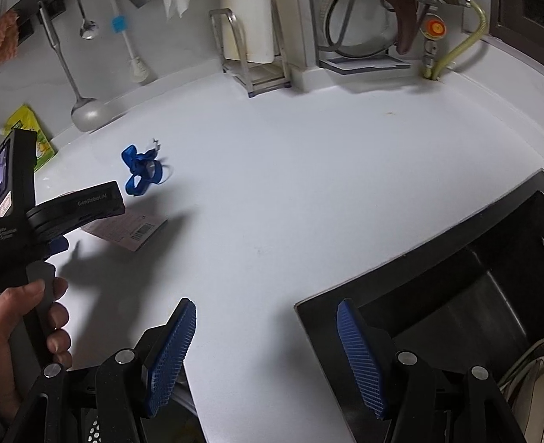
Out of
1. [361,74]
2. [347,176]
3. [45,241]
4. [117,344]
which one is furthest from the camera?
[361,74]

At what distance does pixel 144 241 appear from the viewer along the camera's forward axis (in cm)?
25.2

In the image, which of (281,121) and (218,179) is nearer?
(218,179)

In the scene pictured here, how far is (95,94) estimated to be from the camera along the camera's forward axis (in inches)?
18.92

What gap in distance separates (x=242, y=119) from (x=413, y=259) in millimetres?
305

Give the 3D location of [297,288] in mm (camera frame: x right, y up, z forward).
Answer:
(20, -51, 198)

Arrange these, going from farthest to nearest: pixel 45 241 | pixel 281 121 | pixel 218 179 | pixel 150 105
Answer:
1. pixel 150 105
2. pixel 281 121
3. pixel 218 179
4. pixel 45 241

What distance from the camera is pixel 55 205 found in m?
0.139

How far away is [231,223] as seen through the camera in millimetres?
250

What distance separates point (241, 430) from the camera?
0.134 meters

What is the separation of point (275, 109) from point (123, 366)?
39.5cm

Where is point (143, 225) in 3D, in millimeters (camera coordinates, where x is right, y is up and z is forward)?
(-141, -2, 266)

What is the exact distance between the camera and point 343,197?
252mm

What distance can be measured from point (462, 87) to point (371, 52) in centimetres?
21.2

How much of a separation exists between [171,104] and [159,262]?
39.4 centimetres

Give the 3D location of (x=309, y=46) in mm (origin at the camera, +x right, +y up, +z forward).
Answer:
(63, 291, 367)

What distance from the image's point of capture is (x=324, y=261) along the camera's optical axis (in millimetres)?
210

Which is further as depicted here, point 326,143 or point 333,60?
point 333,60

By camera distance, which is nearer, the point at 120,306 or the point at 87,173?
the point at 120,306

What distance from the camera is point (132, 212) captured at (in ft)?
0.930

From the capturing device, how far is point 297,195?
0.261m

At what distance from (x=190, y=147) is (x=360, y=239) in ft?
0.863

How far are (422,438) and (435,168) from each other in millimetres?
295
